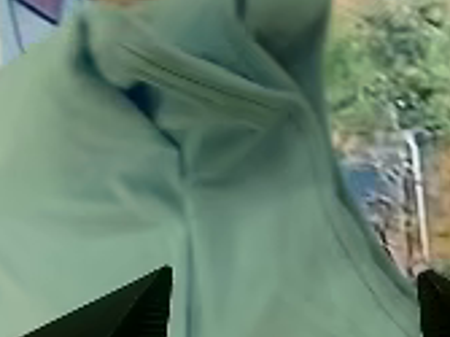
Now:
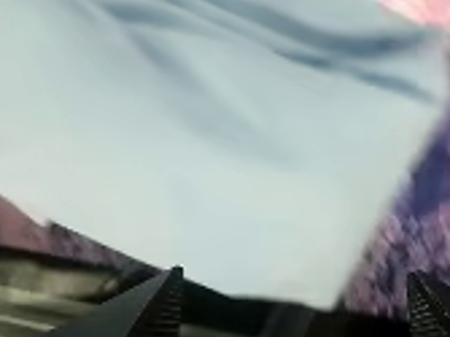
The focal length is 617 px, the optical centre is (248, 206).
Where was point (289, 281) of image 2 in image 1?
out of view
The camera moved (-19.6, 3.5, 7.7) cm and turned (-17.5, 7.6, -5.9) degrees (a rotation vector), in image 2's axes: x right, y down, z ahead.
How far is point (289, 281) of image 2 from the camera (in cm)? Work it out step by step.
Same point in image 1: out of view, so can't triangulate
Estimated depth ≈ 34.3 cm
